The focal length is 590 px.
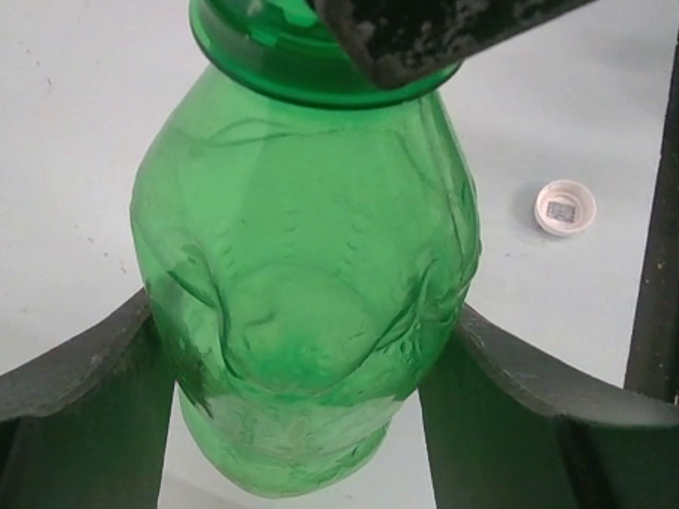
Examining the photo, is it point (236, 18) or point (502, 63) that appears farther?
point (502, 63)

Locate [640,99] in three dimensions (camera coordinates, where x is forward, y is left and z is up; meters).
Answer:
(0.351, -0.178, 0.092)

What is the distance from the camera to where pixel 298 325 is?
0.09 meters

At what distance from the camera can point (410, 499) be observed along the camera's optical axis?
0.30 meters

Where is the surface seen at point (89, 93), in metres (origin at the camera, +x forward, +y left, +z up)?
(0.387, 0.172, 0.110)

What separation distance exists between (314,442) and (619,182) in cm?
28.5

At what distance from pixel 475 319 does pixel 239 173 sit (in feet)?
0.19

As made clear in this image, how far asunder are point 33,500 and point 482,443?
64 mm

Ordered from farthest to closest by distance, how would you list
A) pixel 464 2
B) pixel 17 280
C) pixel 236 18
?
pixel 17 280 → pixel 236 18 → pixel 464 2

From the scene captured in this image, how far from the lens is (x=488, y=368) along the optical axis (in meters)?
0.09

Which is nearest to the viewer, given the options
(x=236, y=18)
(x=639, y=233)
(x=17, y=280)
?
(x=236, y=18)

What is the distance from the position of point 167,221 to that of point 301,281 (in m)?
0.02

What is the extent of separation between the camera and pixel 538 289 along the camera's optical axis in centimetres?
32.6

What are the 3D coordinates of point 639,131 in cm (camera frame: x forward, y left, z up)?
(34.6, -17.4, 7.2)

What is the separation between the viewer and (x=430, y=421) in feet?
0.43

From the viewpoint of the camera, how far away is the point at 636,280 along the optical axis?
323mm

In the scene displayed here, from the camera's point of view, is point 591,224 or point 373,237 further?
point 591,224

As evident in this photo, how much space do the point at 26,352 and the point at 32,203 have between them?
0.315ft

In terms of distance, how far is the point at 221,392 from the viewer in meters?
0.10

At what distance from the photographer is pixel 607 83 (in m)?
0.36

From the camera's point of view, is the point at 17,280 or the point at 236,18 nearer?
the point at 236,18

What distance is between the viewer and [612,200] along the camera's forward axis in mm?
336
